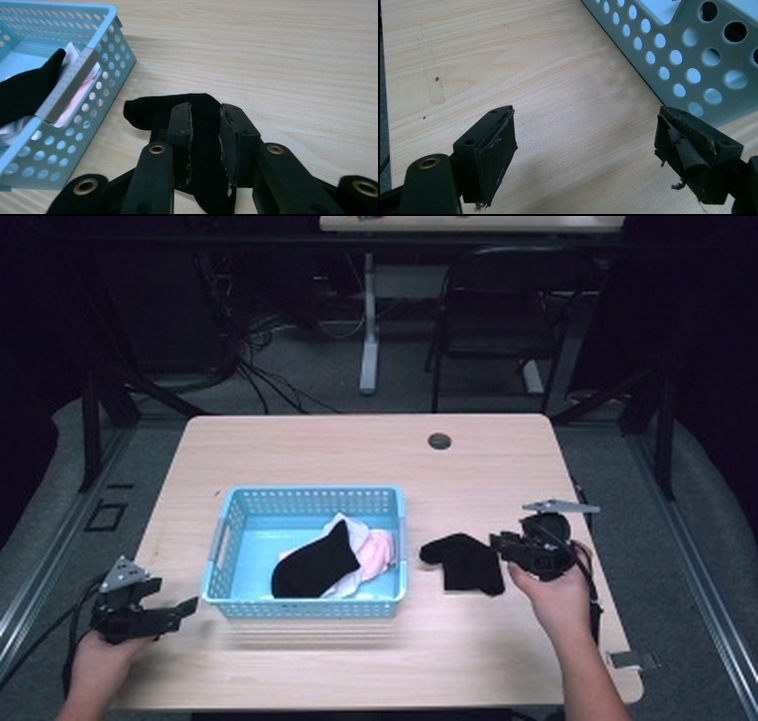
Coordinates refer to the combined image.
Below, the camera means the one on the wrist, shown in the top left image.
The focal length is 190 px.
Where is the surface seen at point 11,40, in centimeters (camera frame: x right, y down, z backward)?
(-32.8, -12.3, -35.8)

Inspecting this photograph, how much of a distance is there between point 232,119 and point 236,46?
8.04 inches

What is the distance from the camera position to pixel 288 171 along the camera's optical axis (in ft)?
0.193

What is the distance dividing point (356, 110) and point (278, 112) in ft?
0.242

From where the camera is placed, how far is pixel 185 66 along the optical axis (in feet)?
0.875

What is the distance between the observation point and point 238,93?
23.1cm

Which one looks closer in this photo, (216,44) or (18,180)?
(18,180)

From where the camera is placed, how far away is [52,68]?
0.254 metres

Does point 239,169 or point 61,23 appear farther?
point 61,23

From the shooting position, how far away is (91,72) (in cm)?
21.8

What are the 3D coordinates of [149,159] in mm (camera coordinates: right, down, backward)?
(-13, 18, -66)

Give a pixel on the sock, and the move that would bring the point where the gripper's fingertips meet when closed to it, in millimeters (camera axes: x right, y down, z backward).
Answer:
[147, 110], offset (-56, -2, -109)

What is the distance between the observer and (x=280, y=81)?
22.8 centimetres

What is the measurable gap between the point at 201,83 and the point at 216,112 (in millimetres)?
49

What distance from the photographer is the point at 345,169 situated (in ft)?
0.568

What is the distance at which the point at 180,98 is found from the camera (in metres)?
0.228

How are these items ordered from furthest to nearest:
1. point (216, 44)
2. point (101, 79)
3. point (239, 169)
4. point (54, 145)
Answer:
point (216, 44)
point (101, 79)
point (54, 145)
point (239, 169)

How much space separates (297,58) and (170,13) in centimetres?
21.2
